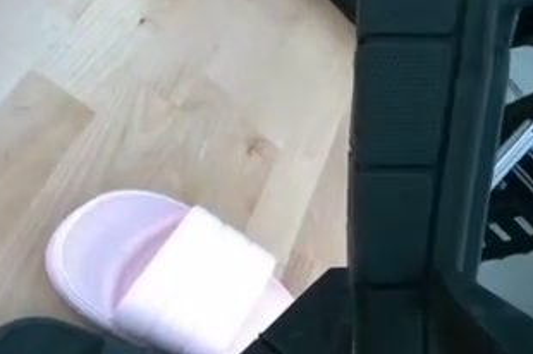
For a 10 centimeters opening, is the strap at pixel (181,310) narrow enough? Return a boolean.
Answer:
true
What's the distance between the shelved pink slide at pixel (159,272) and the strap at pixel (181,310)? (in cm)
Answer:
Just about 2.7 centimeters.
